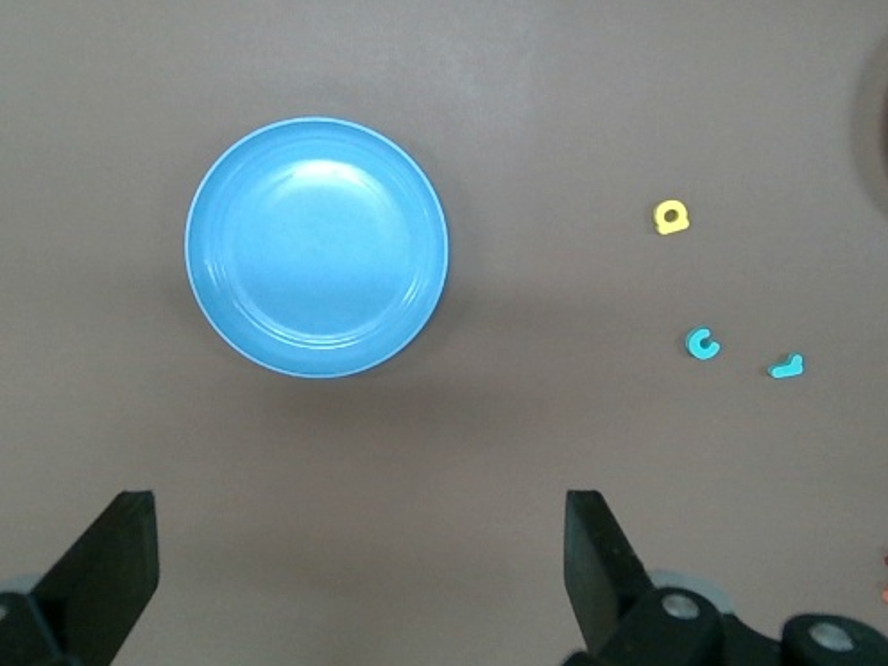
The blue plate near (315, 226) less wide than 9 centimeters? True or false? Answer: false
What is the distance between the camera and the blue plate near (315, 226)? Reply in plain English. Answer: The depth of the blue plate near (315, 226) is 53.7 centimeters.
